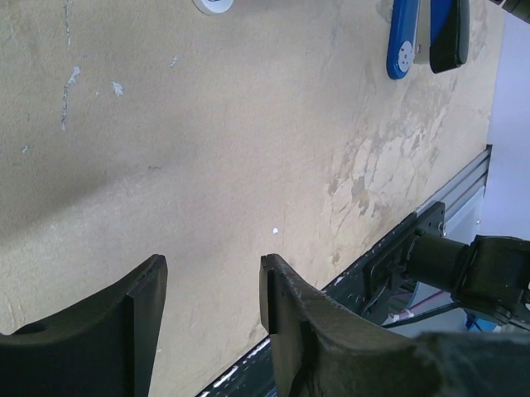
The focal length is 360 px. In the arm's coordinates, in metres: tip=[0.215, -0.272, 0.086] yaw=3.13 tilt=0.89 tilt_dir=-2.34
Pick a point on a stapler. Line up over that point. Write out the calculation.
Stapler: at (429, 29)
Going straight down, the gripper lands at: (135, 221)
Offset right in the picture ≈ 0.269 m
Offset up in the picture ≈ 0.138 m
Picture right, in the arm's axes = (cos(yaw), sin(yaw)) = (cos(3.13), sin(3.13)) = (-1.000, 0.012)
Picture up, in the arm's axes = (-sin(yaw), cos(yaw)) = (-0.012, -1.000)
Move = offset right × picture right + offset up × picture up = 0.269 × (-1.000, 0.012) + 0.138 × (-0.012, -1.000) = (-0.271, -0.135) m
Goal = tip + move = (0.215, -0.272) + (-0.271, -0.135) = (-0.056, -0.407) m
Length of the move = √((-0.271)² + (-0.135)²) = 0.303 m
Lined up already (within 0.02 m)? 0.303 ≥ 0.02, so no
